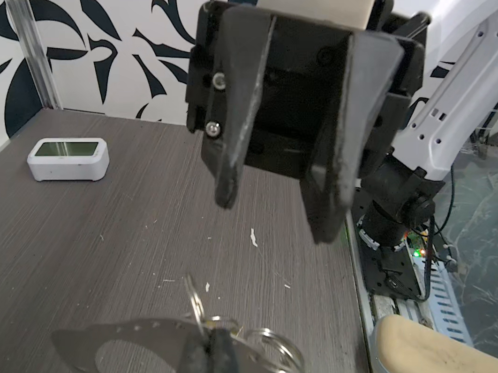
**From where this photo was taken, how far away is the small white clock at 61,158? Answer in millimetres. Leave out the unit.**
586

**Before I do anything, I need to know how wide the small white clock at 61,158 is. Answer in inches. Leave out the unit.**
3.2

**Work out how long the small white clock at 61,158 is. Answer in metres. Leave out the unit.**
0.146

